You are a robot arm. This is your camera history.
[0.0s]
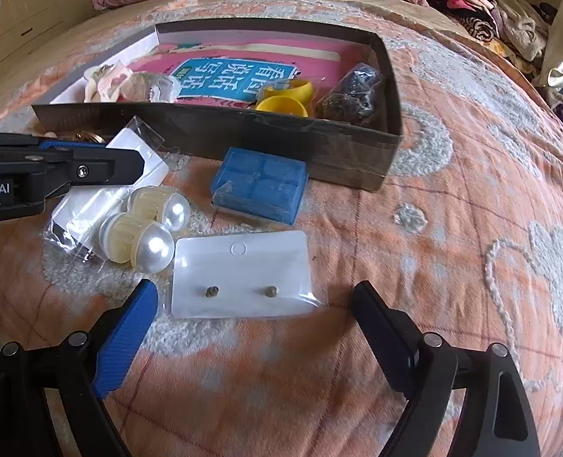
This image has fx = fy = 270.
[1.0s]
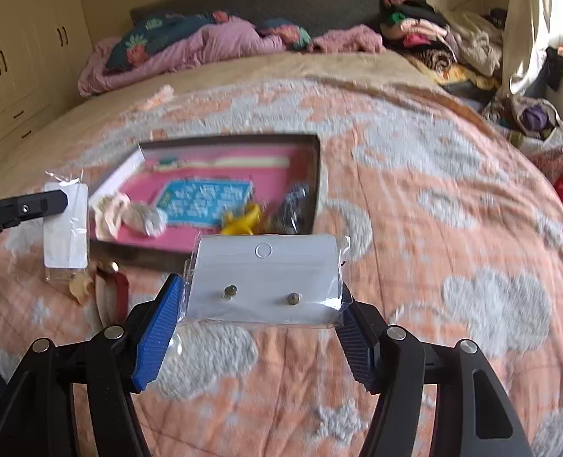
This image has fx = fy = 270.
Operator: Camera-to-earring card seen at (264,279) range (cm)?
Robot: 11.2cm
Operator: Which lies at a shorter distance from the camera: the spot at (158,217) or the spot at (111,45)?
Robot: the spot at (158,217)
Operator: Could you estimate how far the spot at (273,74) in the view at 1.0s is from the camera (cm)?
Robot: 85.2cm
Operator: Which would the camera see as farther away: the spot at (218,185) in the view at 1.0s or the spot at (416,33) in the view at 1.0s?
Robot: the spot at (416,33) in the view at 1.0s
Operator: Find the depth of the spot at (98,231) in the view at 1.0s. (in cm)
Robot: 26.6cm
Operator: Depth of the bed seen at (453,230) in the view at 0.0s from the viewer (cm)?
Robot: 12.9cm
